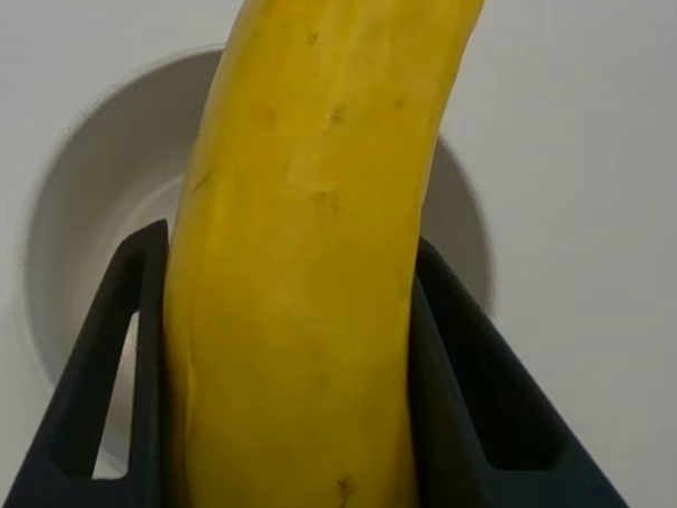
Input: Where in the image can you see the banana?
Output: <315, 238>
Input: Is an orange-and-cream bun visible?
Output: no
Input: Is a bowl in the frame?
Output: yes
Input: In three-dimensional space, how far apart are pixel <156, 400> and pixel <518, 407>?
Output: ~4.2 cm
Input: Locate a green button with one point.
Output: The camera can't see the green button from here.
